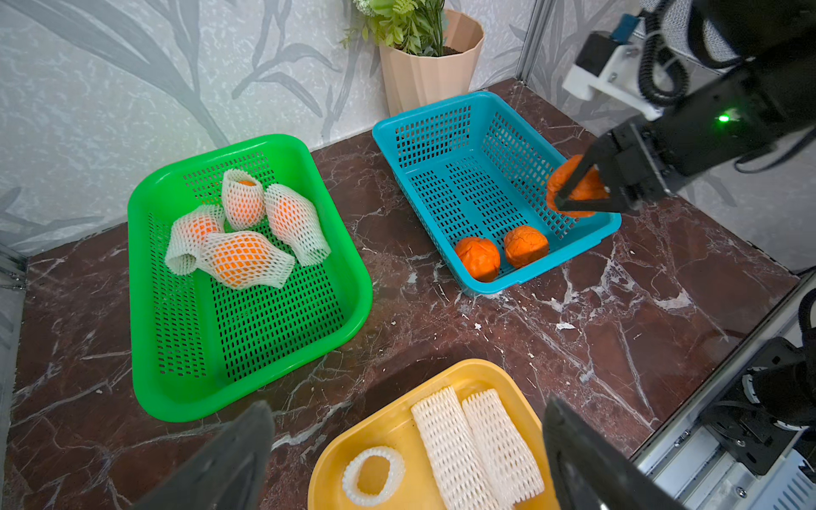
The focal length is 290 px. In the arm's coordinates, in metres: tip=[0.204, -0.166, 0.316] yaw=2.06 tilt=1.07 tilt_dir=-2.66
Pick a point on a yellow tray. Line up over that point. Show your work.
Yellow tray: at (389, 427)
Spot straight below the gripper: (401, 451)
Gap right in the image ≈ -0.015 m
Gap up in the image ≈ 0.023 m
Image right, in the arm's axes = (cos(yaw), sin(yaw)) = (cos(2.06), sin(2.06)) = (-0.470, 0.883)
Image up, in the arm's axes = (-sin(yaw), cos(yaw)) = (-0.883, -0.470)
Move = gap right · image right + gap up · image up = -0.015 · (-0.470, 0.883) + 0.023 · (-0.883, -0.470) = (-0.013, -0.024) m
New position = tip + move = (0.204, -0.166) + (-0.013, -0.024) = (0.191, -0.190) m
Length of the move = √((-0.013)² + (-0.024)²) = 0.027 m
Lined up already (within 0.02 m)? 0.027 ≥ 0.02, so no
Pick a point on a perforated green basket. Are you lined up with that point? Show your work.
Perforated green basket: at (216, 338)
Spot straight below the gripper: (401, 451)
Gap right in the image ≈ -0.267 m
Gap up in the image ≈ 0.127 m
Image right, in the arm's axes = (cos(yaw), sin(yaw)) = (cos(2.06), sin(2.06)) = (-0.470, 0.883)
Image up, in the arm's axes = (-sin(yaw), cos(yaw)) = (-0.883, -0.470)
Move = gap right · image right + gap up · image up = -0.267 · (-0.470, 0.883) + 0.127 · (-0.883, -0.470) = (0.013, -0.295) m
New position = tip + move = (0.204, -0.166) + (0.013, -0.295) = (0.217, -0.461) m
Length of the move = √(0.013² + (-0.295)²) = 0.295 m
Lined up (within 0.02 m)? 0.295 ≥ 0.02, so no
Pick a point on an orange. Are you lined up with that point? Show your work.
Orange: at (525, 241)
Spot straight below the gripper: (401, 451)
Gap right in the image ≈ 0.186 m
Gap up in the image ≈ 0.249 m
Image right, in the arm's axes = (cos(yaw), sin(yaw)) = (cos(2.06), sin(2.06)) = (-0.470, 0.883)
Image up, in the arm's axes = (-sin(yaw), cos(yaw)) = (-0.883, -0.470)
Move = gap right · image right + gap up · image up = 0.186 · (-0.470, 0.883) + 0.249 · (-0.883, -0.470) = (-0.307, 0.047) m
New position = tip + move = (0.204, -0.166) + (-0.307, 0.047) = (-0.103, -0.119) m
Length of the move = √((-0.307)² + 0.047²) = 0.311 m
Lined up (within 0.02 m)? 0.311 ≥ 0.02, so no
